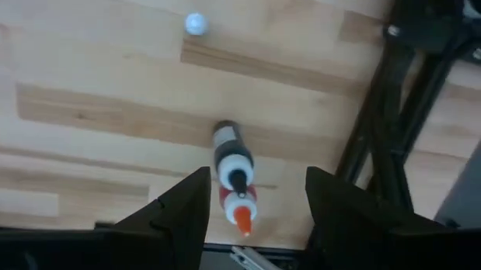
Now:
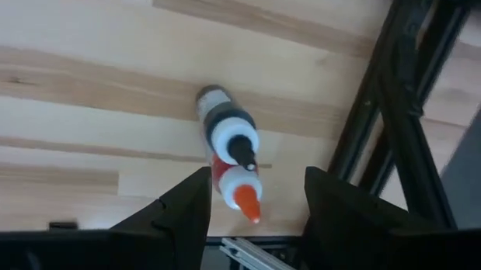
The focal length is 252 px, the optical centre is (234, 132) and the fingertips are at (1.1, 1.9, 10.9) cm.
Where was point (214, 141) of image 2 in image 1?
[219, 171]
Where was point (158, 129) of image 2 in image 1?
[182, 154]
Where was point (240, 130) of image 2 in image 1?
[239, 166]
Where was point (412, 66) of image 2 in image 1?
[397, 109]
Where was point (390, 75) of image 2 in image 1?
[378, 117]
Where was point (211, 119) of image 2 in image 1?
[219, 153]
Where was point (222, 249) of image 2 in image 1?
[232, 256]
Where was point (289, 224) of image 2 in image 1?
[293, 238]
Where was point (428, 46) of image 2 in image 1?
[417, 91]
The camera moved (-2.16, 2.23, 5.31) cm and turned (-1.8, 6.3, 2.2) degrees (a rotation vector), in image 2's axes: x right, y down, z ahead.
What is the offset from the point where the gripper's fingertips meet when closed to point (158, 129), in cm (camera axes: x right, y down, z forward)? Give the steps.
In image 1: (182, 154)
Lens distortion: small
With the camera's turn undone = (182, 154) rotated by (1.8, -6.3, -2.2) degrees = (153, 149)
Disparity in y = 149 − 129 = 20 px
Pixels from centre = 149 − 132 = 17 px
Depth = (focal length × move down − pixels from centre × move ahead) / disparity = (252 × 2.23 − 17 × 5.31) / 20 = (561.96 − 90.27) / 20 = 471.69 / 20 = 23.6 cm
Right of the camera = (x − centre x) × depth / focal length = (158 − 234) × 23.6 / 252 = -7.1 cm
Down from the camera = (y − centre y) × depth / focal length = (129 − 132) × 23.6 / 252 = -0.3 cm
Offset = (right, down, depth) − fingertips = (-7.1, -0.3, 23.6) − (1.1, 1.9, 10.9) = (-8.2, -2.2, 12.7) cm
Between the fingers? no
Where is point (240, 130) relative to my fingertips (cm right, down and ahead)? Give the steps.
In image 1: (239, 166)
Lens distortion: small
With the camera's turn undone = (239, 166) rotated by (1.8, -6.3, -2.2) degrees = (212, 158)
Disparity in x = 212 − 240 = -28 px
Pixels from centre = 212 − 234 = -22 px
Depth = (focal length × move right − pixels from centre × move ahead) / disparity = (252 × (-2.16) − (-22) × 5.31) / (-28) = (-544.32 − (-116.82)) / (-28) = -427.5 / (-28) = 15.3 cm
Right of the camera = (x − centre x) × depth / focal length = (240 − 234) × 15.3 / 252 = 0.4 cm
Down from the camera = (y − centre y) × depth / focal length = (130 − 132) × 15.3 / 252 = -0.1 cm
Offset = (right, down, depth) − fingertips = (0.4, -0.1, 15.3) − (1.1, 1.9, 10.9) = (-0.7, -2.0, 4.4) cm
Between the fingers? no
